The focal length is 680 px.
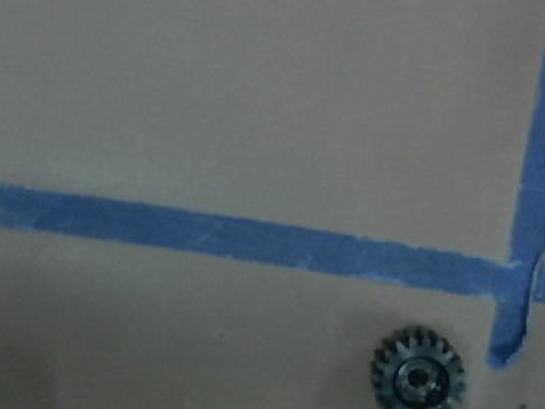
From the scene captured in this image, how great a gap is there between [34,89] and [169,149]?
1.34 inches

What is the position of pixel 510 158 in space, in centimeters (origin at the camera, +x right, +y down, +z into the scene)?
(5.6, -1.1, 16.1)

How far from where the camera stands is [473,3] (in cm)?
16.0

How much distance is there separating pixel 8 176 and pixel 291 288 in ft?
0.238

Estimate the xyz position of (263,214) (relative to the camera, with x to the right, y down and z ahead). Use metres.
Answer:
(-0.002, 0.003, 0.165)

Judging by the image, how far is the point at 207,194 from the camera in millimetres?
165

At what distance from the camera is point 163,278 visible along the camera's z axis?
16.6 centimetres

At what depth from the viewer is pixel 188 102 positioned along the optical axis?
16.4 centimetres

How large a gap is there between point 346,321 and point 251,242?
0.098 ft

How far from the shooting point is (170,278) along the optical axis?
0.546ft

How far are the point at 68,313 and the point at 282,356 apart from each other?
5.3cm

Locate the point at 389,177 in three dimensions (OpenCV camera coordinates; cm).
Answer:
(2.8, -0.6, 16.3)

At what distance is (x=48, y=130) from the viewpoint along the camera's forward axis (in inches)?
6.55

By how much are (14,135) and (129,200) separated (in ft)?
0.101

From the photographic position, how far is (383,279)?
16.4cm

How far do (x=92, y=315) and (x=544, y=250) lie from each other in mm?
111

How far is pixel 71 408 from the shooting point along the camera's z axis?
0.554 ft

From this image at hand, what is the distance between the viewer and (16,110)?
167 millimetres
